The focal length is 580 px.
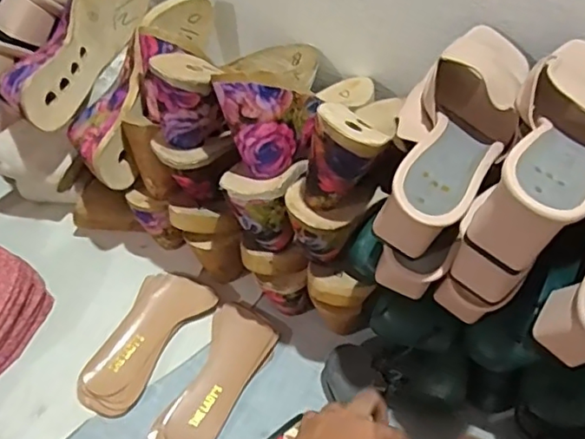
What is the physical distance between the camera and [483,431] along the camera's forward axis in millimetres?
571

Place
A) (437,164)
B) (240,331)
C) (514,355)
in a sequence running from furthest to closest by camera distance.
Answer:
(240,331), (514,355), (437,164)

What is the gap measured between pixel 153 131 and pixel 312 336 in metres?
0.275

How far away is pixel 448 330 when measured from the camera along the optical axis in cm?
52.4

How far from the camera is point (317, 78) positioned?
66.9 centimetres

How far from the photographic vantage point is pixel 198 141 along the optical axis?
21.48 inches

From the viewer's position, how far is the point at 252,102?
46.9 cm

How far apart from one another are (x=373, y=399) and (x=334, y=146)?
23.4 centimetres

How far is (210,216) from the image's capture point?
1.912 feet

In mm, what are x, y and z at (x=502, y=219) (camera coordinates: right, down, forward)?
(128, 0, 354)

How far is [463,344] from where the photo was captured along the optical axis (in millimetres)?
518

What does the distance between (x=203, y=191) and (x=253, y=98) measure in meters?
0.149

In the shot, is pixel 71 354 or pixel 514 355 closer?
pixel 514 355

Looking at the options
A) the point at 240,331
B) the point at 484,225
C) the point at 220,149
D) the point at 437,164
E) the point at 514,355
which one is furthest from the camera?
the point at 240,331

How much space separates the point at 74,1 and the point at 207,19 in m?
0.145

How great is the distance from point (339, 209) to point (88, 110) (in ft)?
1.056

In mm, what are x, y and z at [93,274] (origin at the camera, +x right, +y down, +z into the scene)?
(-230, 64, 670)

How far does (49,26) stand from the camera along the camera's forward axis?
657 millimetres

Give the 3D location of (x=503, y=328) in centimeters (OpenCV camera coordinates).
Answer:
(18.0, 9.3, 49.4)

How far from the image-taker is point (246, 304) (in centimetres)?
65.3

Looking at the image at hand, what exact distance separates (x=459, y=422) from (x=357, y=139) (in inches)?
12.85
